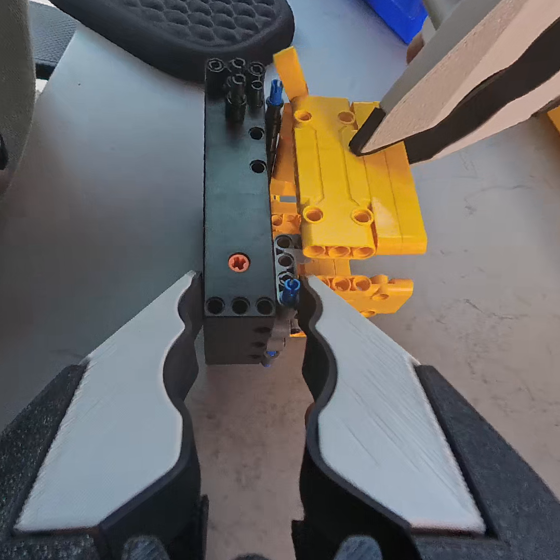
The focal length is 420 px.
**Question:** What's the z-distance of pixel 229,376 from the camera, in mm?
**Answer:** Around 184 millimeters

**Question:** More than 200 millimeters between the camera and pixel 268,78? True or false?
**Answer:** True

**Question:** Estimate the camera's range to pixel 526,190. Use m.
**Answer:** Around 0.297 meters

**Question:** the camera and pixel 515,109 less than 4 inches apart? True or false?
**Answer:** False

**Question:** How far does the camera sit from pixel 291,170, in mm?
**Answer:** Around 169 millimeters

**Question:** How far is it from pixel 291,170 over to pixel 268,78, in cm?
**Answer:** Around 17.7 centimeters

